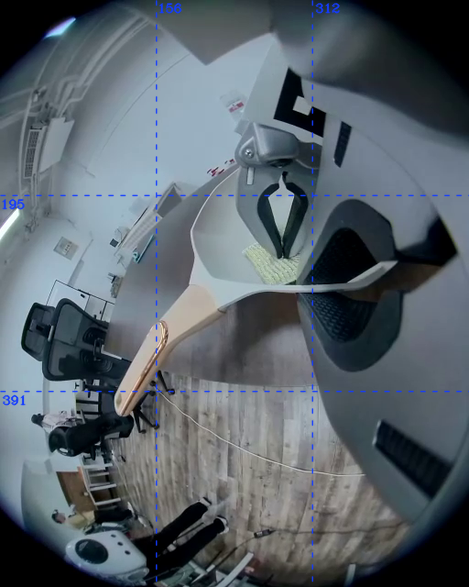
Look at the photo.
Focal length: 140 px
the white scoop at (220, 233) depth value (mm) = 213
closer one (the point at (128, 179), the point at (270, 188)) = point at (270, 188)
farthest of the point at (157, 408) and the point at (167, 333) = point at (157, 408)
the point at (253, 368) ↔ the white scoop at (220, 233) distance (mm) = 204
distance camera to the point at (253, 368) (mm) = 164
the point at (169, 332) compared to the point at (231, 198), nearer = point at (169, 332)
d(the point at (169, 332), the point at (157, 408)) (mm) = 1881
